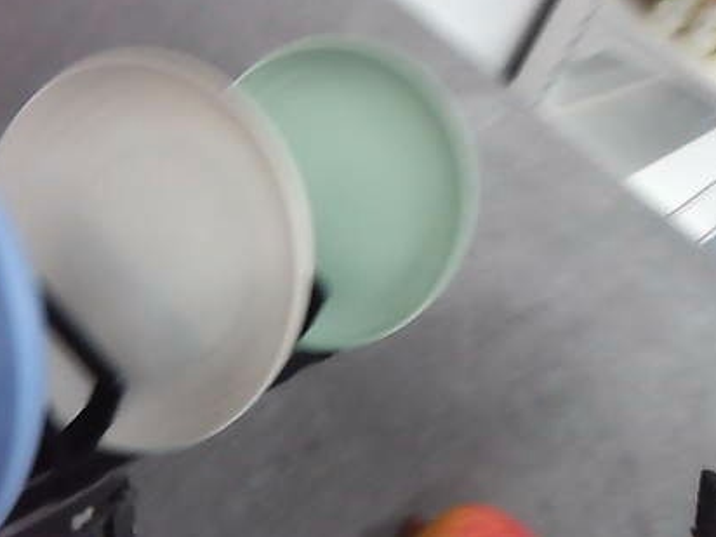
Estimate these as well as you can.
Please tell me the depth of the surface at column 266, row 318 as seen from the camera. Give it in centimeters.
It's 40.0 centimetres away.
Identify the one closer to the camera: the surface at column 120, row 244 or the surface at column 513, row 471.
The surface at column 120, row 244 is closest.
i need the depth for the surface at column 193, row 232
Give it in centimeters.
The camera is 43.1 centimetres from the surface at column 193, row 232.
